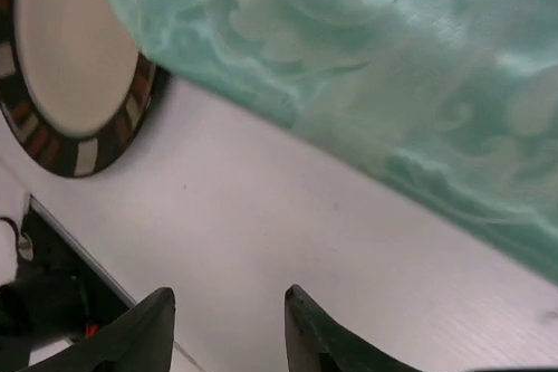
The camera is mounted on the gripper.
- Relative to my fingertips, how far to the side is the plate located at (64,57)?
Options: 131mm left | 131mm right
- 131mm left
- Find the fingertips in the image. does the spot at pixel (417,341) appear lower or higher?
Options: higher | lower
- lower
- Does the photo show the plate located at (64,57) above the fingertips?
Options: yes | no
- yes
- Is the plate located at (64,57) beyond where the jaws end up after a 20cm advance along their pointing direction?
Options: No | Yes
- Yes
